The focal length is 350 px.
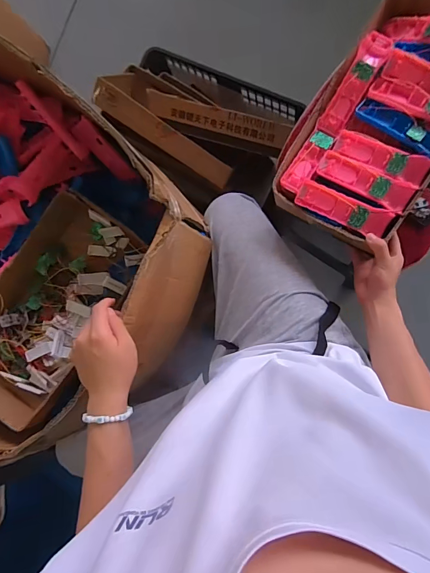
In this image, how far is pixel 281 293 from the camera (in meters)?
0.606

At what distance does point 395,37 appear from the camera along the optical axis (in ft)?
2.115

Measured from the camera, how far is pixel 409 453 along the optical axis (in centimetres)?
22.1

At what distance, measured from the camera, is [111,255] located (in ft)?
2.368

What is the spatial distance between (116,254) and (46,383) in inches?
11.43

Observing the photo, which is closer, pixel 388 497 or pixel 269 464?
pixel 388 497

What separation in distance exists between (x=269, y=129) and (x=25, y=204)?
0.582 m

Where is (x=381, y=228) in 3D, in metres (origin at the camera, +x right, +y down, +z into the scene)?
(0.282, -0.096, 0.575)

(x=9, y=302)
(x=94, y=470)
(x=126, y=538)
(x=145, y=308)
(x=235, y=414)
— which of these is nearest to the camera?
(x=126, y=538)

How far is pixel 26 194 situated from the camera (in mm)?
690

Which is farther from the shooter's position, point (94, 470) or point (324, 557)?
point (94, 470)

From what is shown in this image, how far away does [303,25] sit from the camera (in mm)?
2025

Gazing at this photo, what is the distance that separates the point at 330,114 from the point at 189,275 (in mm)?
383

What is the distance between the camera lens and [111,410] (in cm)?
43.3

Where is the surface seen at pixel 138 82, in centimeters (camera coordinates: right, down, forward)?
(-22.8, -61.5, 109.4)

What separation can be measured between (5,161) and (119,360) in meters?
0.521

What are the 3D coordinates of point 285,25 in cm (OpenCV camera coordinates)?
(41.0, -149.0, 204.7)

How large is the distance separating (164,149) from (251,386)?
2.571ft

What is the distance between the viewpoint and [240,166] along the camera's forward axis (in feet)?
3.638

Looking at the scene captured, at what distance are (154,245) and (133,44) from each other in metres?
1.721

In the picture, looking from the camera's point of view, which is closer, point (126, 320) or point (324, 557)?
point (324, 557)

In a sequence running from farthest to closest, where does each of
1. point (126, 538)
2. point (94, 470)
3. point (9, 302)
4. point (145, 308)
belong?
1. point (9, 302)
2. point (145, 308)
3. point (94, 470)
4. point (126, 538)

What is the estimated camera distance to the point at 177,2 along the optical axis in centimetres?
166.3
